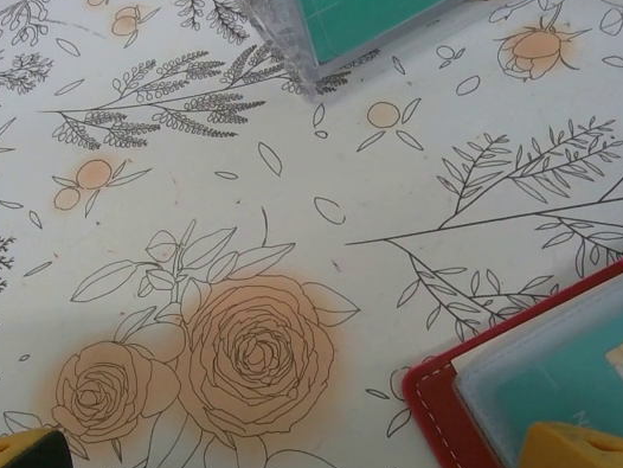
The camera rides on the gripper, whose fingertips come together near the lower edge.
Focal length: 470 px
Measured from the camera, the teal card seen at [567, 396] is 3.7 inches away.
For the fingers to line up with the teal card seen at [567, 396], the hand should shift 2.2 inches right.
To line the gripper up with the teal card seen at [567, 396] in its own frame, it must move 0.3 inches up.
